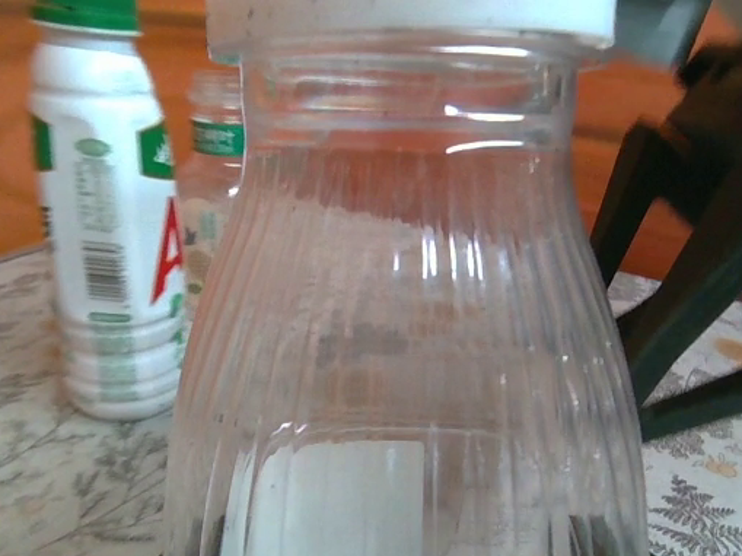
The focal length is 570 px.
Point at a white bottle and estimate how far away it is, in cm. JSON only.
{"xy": [101, 219], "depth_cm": 24.5}
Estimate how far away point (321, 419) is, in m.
0.067
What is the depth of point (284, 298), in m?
0.071
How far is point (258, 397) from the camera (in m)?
0.067
